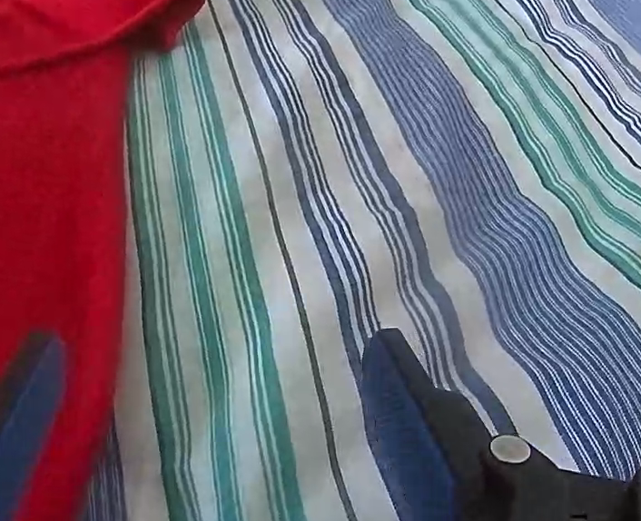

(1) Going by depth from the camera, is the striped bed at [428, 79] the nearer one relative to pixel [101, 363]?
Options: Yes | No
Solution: No
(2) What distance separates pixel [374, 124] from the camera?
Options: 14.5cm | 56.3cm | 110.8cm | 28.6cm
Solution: 28.6cm
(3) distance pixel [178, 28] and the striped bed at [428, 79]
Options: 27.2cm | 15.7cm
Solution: 15.7cm
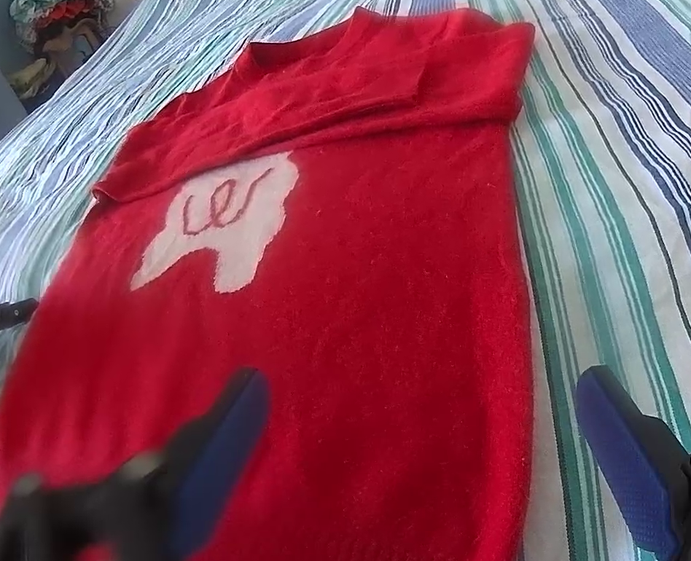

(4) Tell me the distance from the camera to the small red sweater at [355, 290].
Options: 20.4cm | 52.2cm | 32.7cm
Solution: 20.4cm
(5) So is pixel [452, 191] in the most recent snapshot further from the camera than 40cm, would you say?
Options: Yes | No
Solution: No
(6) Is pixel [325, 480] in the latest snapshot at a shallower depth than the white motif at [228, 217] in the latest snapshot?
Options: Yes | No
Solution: Yes
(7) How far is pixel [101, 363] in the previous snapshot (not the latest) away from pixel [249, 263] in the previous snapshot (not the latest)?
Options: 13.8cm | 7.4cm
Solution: 7.4cm
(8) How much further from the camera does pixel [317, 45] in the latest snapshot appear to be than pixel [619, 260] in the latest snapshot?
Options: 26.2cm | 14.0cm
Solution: 26.2cm
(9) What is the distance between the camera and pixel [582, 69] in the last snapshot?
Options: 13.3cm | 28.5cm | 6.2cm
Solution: 28.5cm
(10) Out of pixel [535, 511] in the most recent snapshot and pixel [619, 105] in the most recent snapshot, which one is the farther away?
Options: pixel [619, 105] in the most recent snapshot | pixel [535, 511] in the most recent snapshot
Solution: pixel [619, 105] in the most recent snapshot
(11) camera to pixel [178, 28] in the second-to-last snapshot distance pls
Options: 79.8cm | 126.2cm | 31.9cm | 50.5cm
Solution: 31.9cm
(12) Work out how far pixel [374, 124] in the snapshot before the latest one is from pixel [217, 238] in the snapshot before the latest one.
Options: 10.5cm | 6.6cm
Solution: 10.5cm
